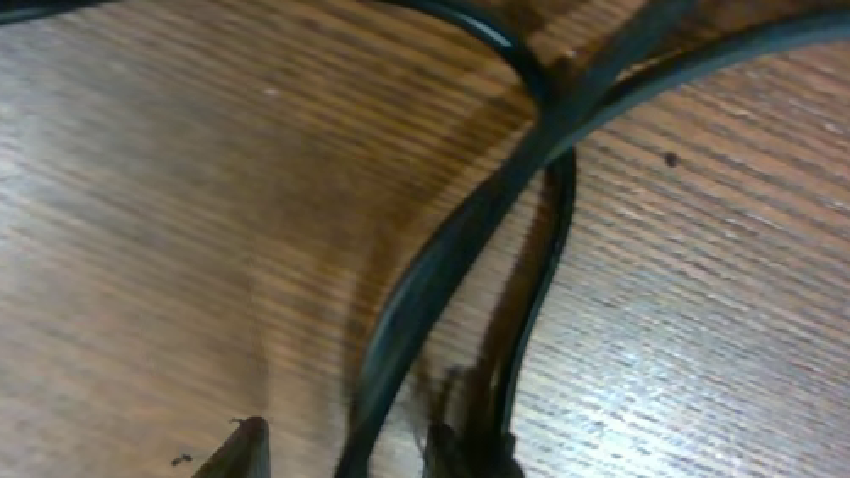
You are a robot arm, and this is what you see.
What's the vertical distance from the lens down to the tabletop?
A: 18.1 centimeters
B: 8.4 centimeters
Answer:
B: 8.4 centimeters
